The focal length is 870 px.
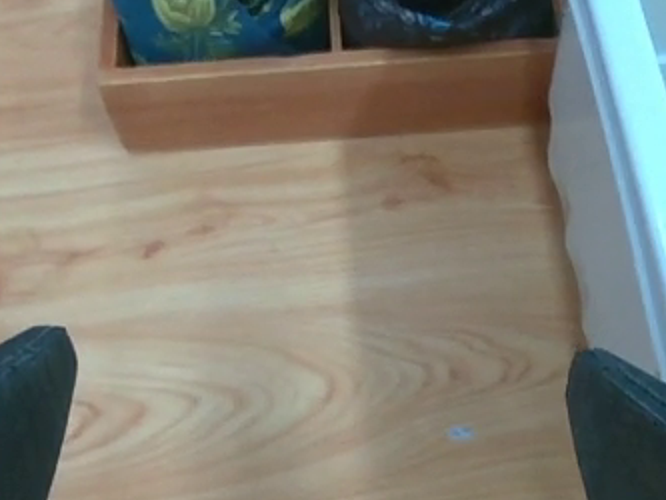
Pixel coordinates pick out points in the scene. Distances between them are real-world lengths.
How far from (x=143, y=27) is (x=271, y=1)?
0.178ft

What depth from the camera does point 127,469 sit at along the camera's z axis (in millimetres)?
299

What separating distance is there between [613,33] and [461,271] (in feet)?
0.482

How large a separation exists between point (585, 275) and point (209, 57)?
155mm

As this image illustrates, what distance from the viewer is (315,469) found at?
297 mm

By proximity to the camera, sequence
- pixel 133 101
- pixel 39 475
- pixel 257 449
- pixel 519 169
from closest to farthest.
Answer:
pixel 39 475
pixel 257 449
pixel 133 101
pixel 519 169

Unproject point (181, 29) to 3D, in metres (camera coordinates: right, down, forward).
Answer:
(-0.055, -0.080, 0.311)

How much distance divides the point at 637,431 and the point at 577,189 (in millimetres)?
168

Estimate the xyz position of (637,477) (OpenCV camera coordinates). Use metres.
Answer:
(0.041, 0.031, 0.117)

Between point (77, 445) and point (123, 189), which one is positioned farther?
point (123, 189)

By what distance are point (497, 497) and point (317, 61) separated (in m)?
0.165

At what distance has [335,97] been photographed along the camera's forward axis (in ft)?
1.083

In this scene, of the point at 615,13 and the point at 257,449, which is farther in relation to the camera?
the point at 257,449

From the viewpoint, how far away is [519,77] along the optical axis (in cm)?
32.5

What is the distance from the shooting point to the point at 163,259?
335 millimetres

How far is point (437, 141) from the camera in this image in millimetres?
354

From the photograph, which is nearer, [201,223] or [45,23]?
[201,223]

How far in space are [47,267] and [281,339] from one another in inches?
3.84

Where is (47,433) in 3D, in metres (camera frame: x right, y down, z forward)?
(-0.046, 0.029, 0.137)

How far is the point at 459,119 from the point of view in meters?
0.349

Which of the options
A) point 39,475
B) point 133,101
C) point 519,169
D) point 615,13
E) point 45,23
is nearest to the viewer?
point 39,475

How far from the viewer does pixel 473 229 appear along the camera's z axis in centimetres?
33.6

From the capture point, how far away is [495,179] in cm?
34.6
